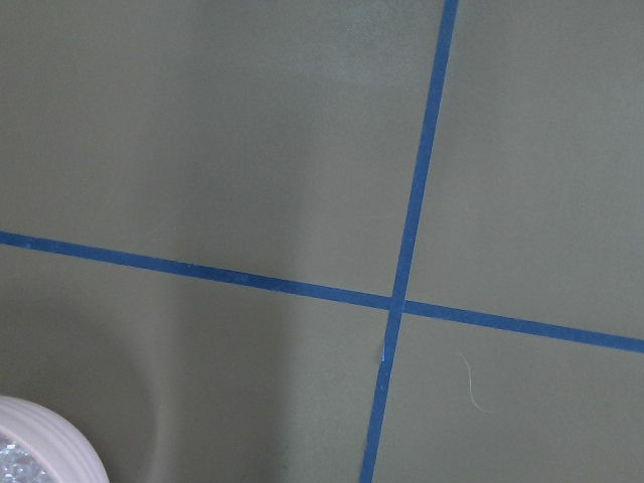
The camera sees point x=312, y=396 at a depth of 13.6 inches.
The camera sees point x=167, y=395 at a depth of 13.7 inches.
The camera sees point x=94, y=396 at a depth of 13.7 inches.
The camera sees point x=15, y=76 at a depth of 13.7 inches.
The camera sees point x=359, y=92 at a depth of 13.4 inches.
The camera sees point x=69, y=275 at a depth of 13.7 inches.
